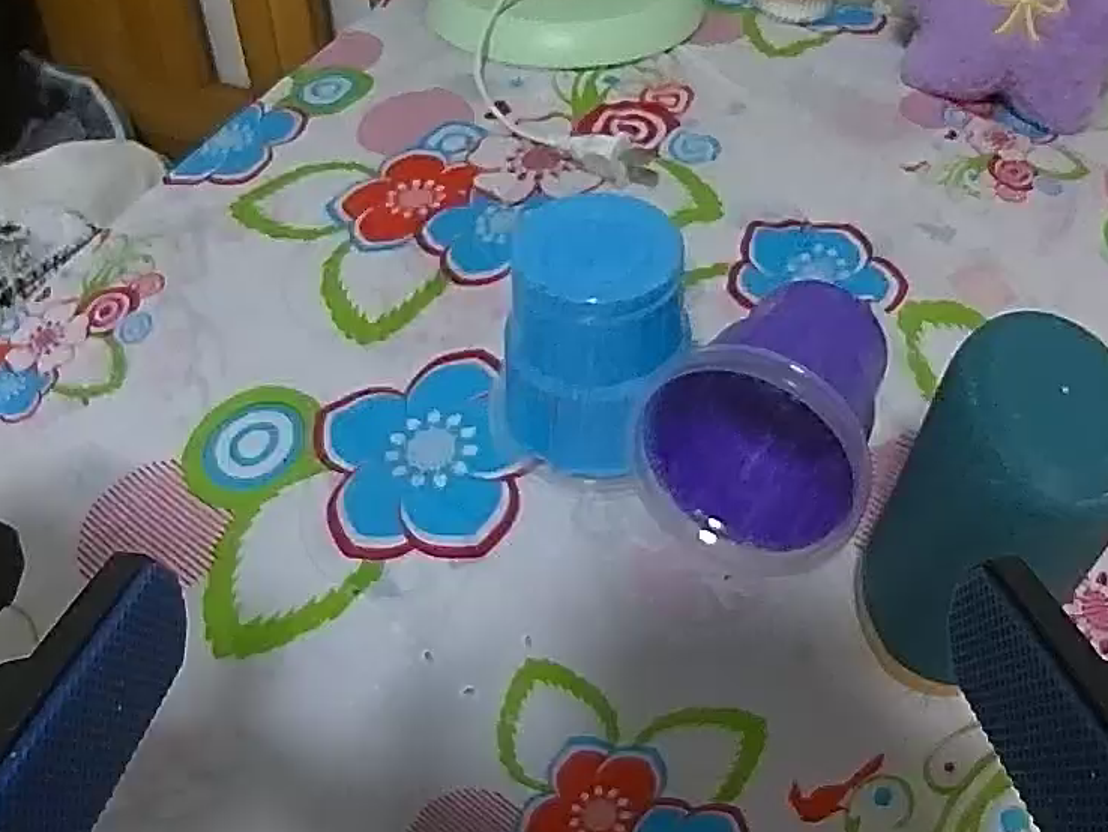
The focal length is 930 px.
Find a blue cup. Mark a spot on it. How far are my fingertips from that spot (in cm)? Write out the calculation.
Where the fingertips would meet: at (573, 554), depth: about 12.9 cm
Blue cup: at (586, 323), depth: about 26.7 cm
Ahead = object depth - fingertip depth = 26.7 - 12.9 = 13.8 cm
Right of the fingertips: about 0.5 cm
Down from the fingertips: about -2.9 cm
Straight-line distance = sqrt(ahead^2 + right^2 + down^2) = sqrt(13.8^2 + 0.5^2 + (-2.9)^2) = 14.1 cm
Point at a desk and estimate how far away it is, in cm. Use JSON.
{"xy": [722, 772], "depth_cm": 23.6}
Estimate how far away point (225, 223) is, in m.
0.42
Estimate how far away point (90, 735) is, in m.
0.08
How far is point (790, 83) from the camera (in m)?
0.51
